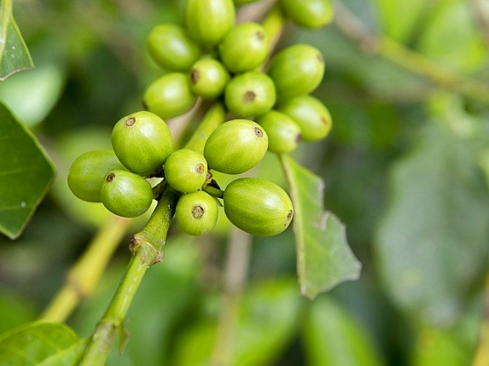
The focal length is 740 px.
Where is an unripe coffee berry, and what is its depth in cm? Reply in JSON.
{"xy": [142, 142], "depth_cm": 14.2}
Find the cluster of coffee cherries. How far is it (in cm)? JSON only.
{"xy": [183, 175], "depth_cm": 13.8}
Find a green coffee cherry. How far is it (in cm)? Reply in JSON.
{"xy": [258, 206], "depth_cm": 14.1}
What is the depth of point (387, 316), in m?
0.375
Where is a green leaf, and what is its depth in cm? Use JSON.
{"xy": [435, 228], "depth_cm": 27.3}
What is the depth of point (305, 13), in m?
0.183
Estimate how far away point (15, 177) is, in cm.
15.2
